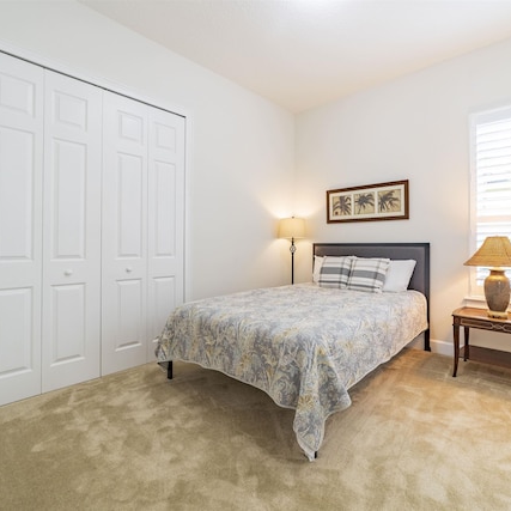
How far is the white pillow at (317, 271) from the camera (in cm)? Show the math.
Edges: (319, 256), (315, 283)
Actual span ≈ 32.4 cm
Span in the image = √((319 − 315)² + (283 − 256)²) = 27 px
Focal length ≈ 320 px
Depth = focal length × actual span / span in the image = 320 × 32.4 / 27 = 384.0 cm
